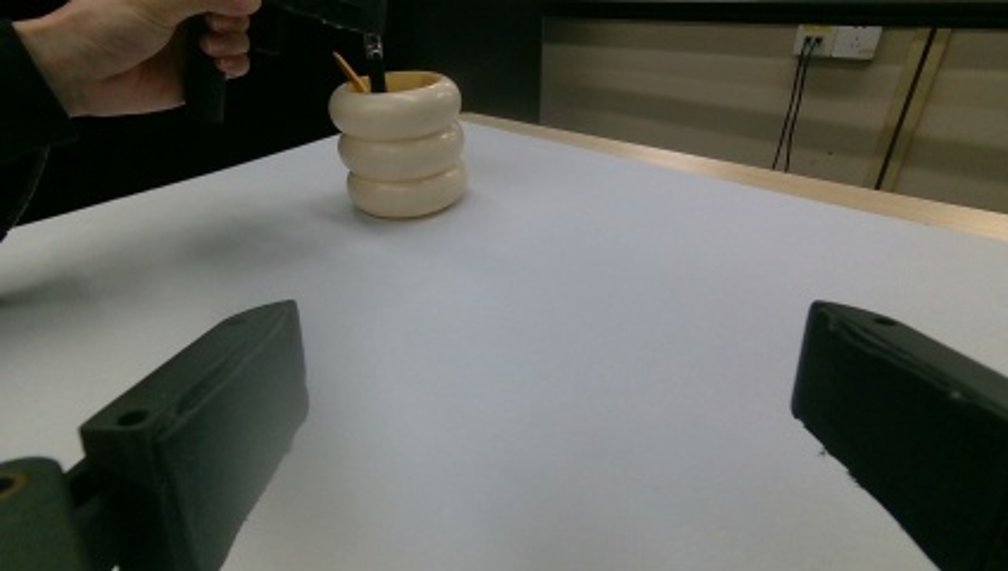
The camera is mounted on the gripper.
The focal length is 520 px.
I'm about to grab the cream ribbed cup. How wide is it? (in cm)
9.5
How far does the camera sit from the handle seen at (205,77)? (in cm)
34.1
